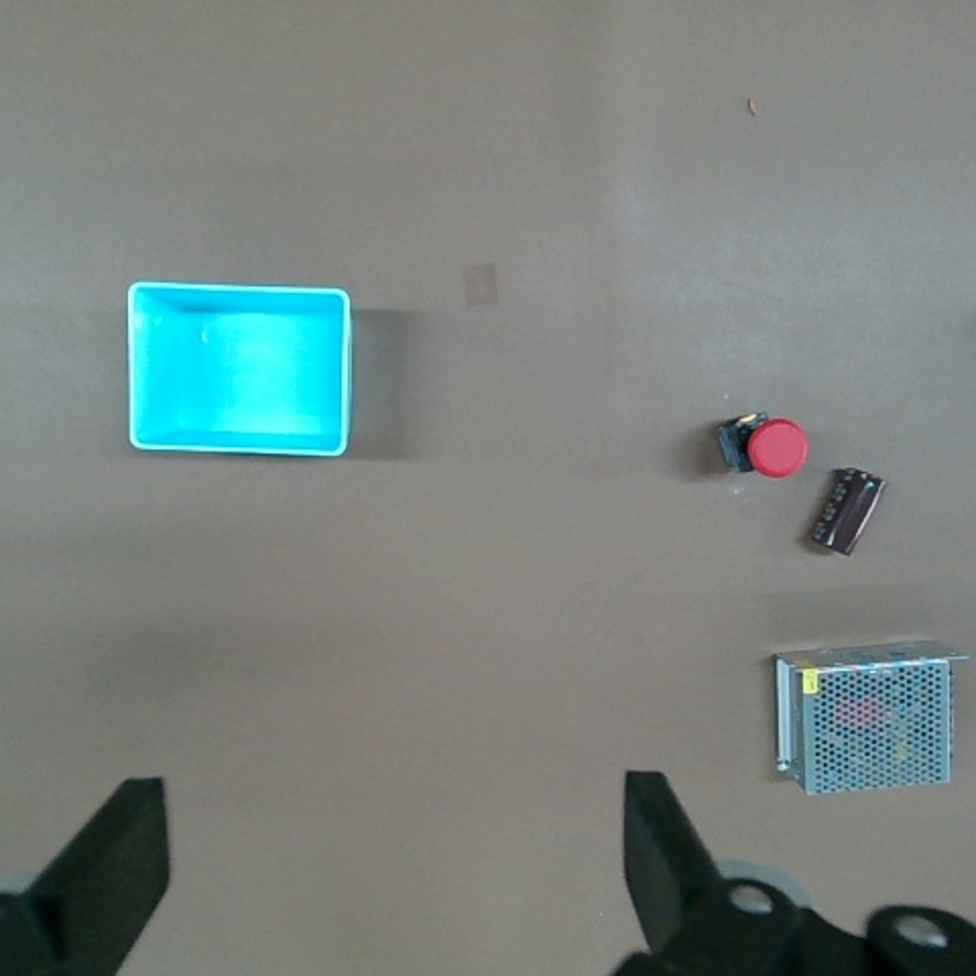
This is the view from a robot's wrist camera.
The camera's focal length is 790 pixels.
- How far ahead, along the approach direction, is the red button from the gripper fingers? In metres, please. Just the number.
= 0.356
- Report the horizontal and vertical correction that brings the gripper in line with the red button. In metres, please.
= right by 0.225, then up by 0.064
